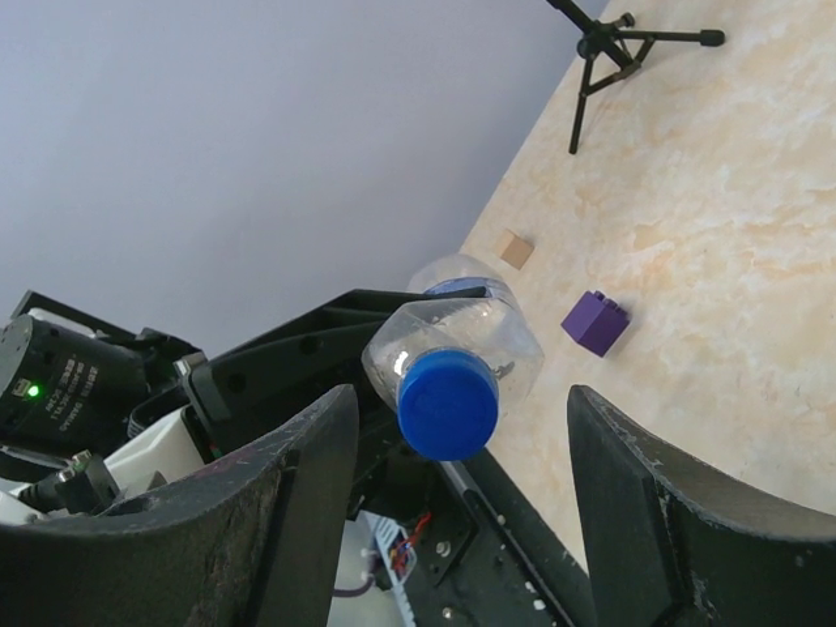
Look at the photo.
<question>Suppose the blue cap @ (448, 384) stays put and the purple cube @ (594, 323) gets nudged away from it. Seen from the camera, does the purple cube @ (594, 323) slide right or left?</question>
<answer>right</answer>
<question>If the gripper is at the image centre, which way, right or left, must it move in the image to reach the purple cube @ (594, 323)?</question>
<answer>right</answer>
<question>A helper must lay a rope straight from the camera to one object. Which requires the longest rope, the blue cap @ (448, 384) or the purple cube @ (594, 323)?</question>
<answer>the purple cube</answer>
